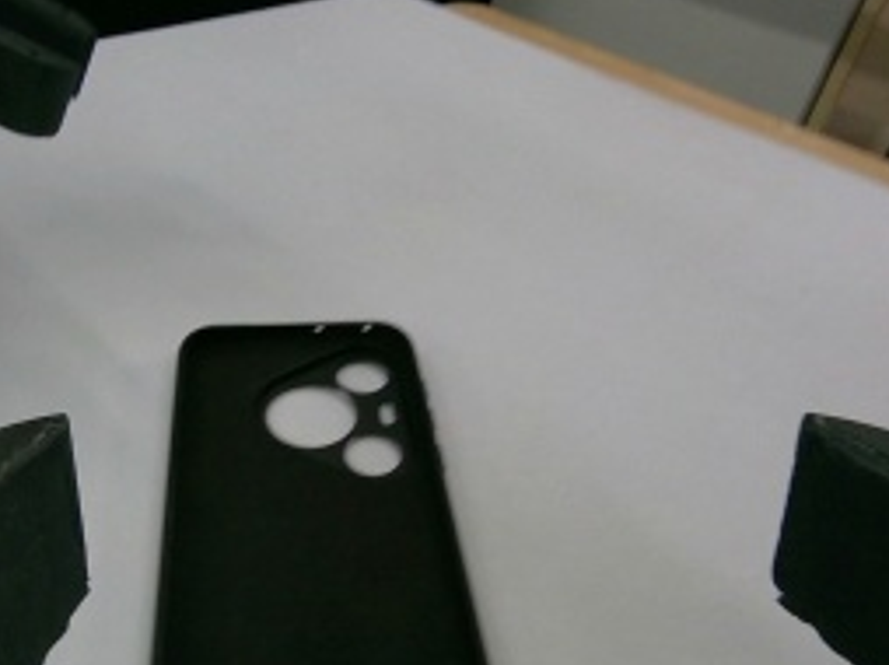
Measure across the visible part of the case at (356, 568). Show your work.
Physical size ≈ 8.0 cm
Edge pixels: (162, 568), (463, 568)
Size in the image = 463 − 162 = 301 px
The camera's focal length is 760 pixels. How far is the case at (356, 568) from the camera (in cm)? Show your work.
Depth = focal length × physical size / size in the image = 760 × 8.0 / 301 = 20.2 cm
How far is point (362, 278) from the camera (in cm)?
30.3
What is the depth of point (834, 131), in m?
1.36
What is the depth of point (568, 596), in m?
0.20
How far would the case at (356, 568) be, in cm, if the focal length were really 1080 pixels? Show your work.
Depth = focal length × physical size / size in the image = 1080 × 8.0 / 301 = 28.7 cm
